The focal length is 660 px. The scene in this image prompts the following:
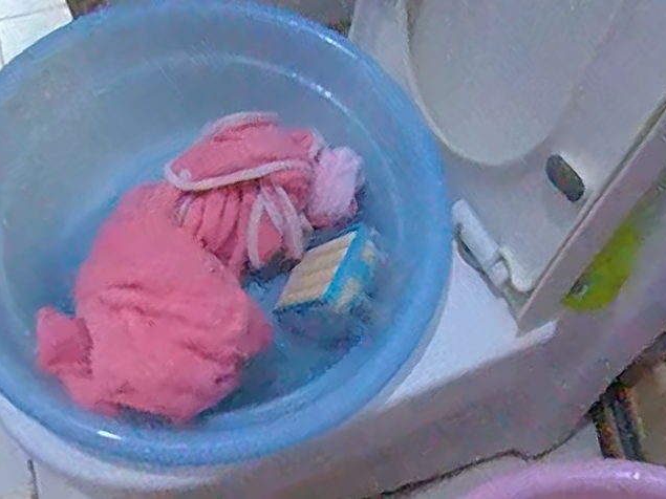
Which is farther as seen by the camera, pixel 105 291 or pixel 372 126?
pixel 372 126

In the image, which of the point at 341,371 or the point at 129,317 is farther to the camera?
the point at 341,371

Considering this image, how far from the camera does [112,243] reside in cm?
53.3

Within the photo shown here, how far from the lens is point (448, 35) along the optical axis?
570 mm

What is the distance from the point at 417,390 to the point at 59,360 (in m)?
0.26

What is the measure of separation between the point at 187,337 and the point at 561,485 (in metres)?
0.27

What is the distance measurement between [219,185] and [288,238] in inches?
2.93

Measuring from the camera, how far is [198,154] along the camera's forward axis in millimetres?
545

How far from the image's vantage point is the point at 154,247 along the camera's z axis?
1.690ft

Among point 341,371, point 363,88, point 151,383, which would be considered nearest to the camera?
point 151,383

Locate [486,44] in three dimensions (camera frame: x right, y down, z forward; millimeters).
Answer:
(133, -178, 563)

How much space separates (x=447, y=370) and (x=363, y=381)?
68 millimetres

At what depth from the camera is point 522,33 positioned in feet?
1.81

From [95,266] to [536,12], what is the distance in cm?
41.2

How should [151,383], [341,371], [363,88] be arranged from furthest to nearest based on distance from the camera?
[363,88]
[341,371]
[151,383]

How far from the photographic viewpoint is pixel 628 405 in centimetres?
74.2

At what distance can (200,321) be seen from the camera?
46.4 centimetres

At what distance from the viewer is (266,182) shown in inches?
21.36

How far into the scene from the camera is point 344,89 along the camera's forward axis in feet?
1.98

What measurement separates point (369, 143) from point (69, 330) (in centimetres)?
29.4

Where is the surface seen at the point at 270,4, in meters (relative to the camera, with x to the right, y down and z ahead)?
(-0.052, -0.202, 0.549)

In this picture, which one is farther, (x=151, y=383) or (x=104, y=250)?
(x=104, y=250)

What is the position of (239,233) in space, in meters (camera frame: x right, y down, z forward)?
(-0.078, -0.014, 0.557)
